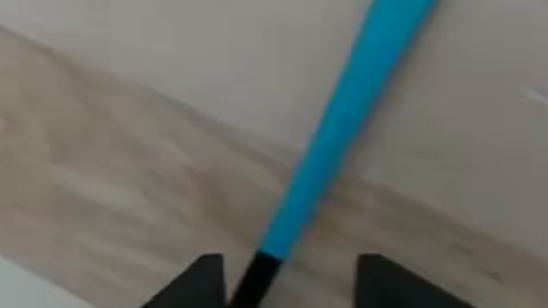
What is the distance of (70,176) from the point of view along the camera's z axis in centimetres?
10.7

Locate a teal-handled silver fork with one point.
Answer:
(384, 38)

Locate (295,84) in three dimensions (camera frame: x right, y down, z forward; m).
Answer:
(0.003, -0.011, 0.095)

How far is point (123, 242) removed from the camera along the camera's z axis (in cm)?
10.5

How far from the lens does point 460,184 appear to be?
91mm

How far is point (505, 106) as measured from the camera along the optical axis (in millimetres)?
89

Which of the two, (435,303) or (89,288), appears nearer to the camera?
(435,303)

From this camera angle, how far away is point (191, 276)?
94 mm

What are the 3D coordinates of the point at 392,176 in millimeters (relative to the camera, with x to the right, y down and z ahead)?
(18, 3, 93)

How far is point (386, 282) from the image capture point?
0.093m

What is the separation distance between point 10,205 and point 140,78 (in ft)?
0.117

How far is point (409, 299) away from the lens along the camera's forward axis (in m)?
0.086

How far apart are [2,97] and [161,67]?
0.104 feet

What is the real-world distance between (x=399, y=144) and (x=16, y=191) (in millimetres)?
69

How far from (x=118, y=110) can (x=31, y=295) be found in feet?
0.130

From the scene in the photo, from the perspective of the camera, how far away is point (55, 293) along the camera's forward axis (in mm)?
110
